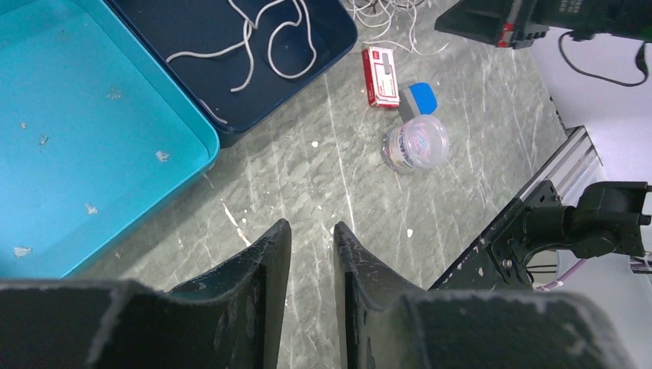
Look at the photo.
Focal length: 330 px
* **proximity winner the dark blue tray @ 177,26 vs the red-and-white box @ 377,55:** dark blue tray
* **the red-and-white box @ 377,55 real-world length (inches):** 3.0
* **the dark blue tray @ 177,26–the red-and-white box @ 377,55 distance (inches):** 8.7
